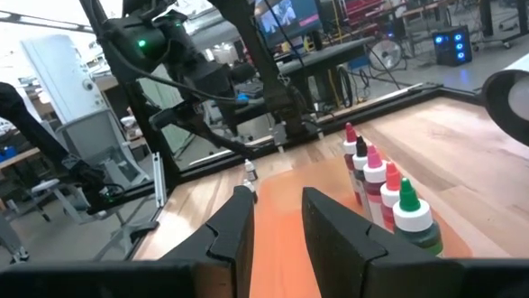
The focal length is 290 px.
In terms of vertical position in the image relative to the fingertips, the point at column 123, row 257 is further down.
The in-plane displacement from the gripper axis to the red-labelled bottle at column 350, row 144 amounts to 4.8 inches right and 3.1 inches down.
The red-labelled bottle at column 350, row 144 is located 12.3 inches from the end effector's fingertips.
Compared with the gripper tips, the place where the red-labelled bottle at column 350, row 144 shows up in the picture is higher.
